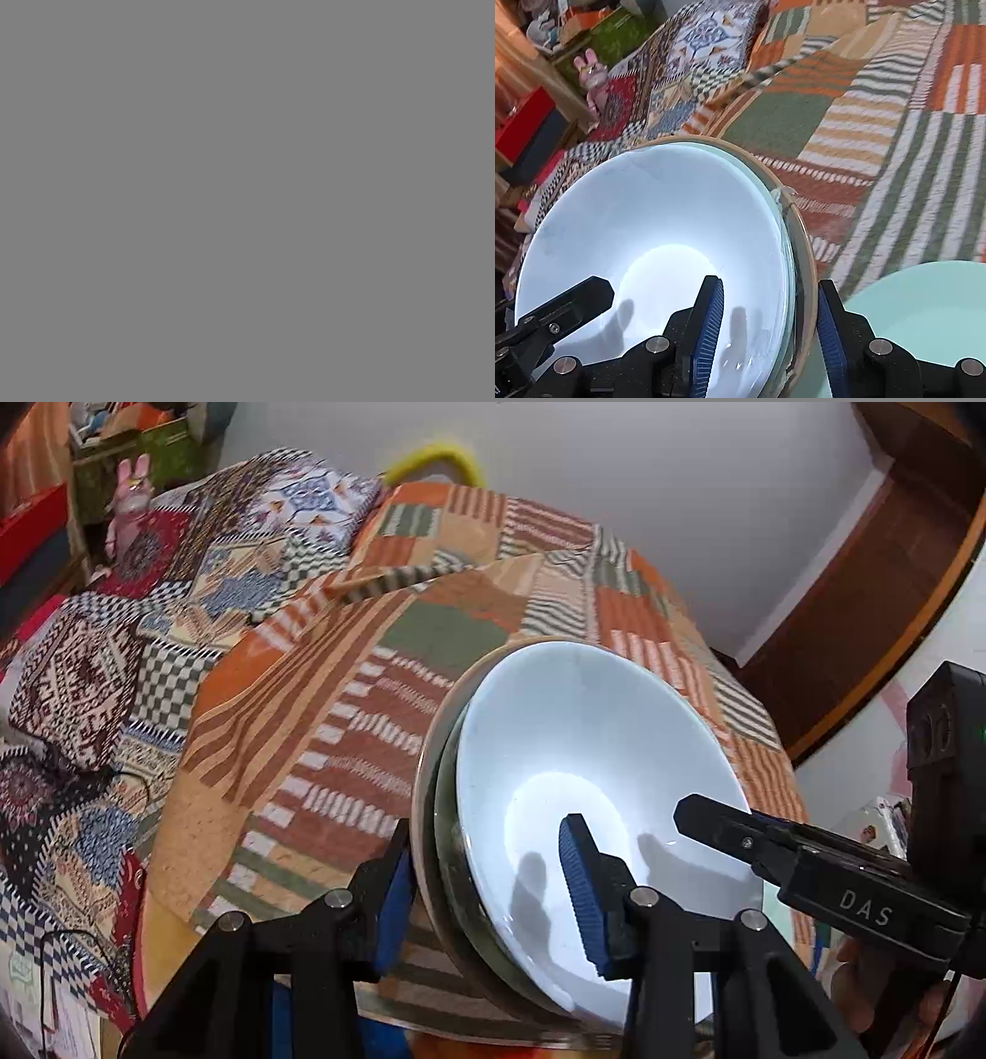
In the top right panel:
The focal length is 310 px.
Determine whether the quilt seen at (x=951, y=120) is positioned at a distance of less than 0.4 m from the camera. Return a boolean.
true
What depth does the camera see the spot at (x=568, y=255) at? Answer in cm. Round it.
around 16 cm
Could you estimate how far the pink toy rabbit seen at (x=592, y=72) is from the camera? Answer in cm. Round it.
around 81 cm
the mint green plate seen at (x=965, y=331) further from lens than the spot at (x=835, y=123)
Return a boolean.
false
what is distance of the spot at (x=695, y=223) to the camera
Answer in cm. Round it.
around 16 cm
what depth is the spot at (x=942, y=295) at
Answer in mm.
around 152 mm
